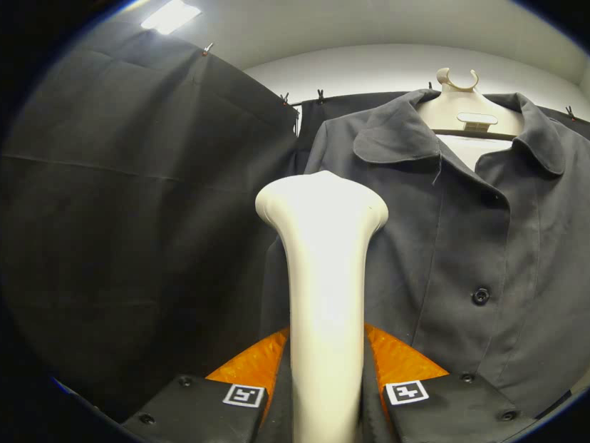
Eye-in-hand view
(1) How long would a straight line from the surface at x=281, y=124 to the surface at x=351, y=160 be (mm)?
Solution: About 1090 millimeters.
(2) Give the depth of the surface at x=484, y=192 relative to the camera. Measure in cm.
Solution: About 15.6 centimeters.
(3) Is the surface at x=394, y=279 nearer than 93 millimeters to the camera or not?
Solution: No.
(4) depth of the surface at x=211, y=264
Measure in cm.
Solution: About 71.3 centimeters.
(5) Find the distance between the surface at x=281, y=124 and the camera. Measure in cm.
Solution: About 119.2 centimeters.
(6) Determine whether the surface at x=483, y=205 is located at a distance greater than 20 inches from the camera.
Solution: No.
